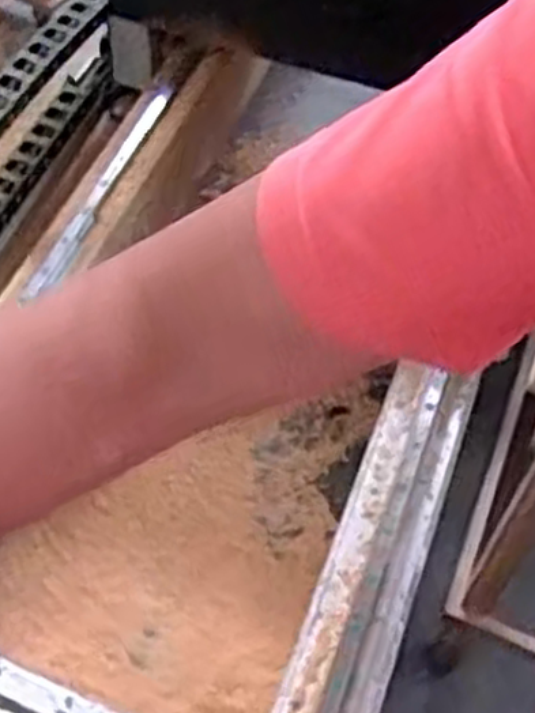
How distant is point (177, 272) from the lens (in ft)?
1.171

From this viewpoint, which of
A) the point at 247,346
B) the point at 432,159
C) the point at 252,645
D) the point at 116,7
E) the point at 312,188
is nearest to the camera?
the point at 432,159

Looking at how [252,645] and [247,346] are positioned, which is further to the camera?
[252,645]

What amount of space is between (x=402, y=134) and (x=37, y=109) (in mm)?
1469

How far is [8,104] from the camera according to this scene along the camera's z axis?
4.914 feet

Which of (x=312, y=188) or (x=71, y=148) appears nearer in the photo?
(x=312, y=188)

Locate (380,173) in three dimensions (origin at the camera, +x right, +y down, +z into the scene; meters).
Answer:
(0.034, -0.056, 0.299)

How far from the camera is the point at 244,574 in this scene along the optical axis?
146.0 centimetres

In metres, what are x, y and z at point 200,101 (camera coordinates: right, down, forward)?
(-0.112, -0.432, 1.637)

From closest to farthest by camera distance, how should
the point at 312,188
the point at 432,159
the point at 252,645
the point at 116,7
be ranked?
1. the point at 432,159
2. the point at 312,188
3. the point at 252,645
4. the point at 116,7

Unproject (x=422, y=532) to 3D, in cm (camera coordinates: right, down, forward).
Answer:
(18.0, 20.3, 121.0)

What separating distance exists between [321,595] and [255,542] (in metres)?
0.314

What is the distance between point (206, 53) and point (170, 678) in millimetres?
999

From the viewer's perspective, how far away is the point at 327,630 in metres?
1.141

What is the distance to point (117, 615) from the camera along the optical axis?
4.711 feet

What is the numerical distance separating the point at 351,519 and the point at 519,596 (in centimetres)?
20.3

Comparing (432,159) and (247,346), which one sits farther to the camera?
(247,346)

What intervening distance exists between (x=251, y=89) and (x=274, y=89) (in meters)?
0.150

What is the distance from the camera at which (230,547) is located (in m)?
1.483

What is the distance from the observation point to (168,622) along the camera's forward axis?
143.0 cm

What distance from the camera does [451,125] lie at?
0.285 meters

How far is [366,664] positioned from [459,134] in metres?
0.926

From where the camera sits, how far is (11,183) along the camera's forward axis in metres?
1.638
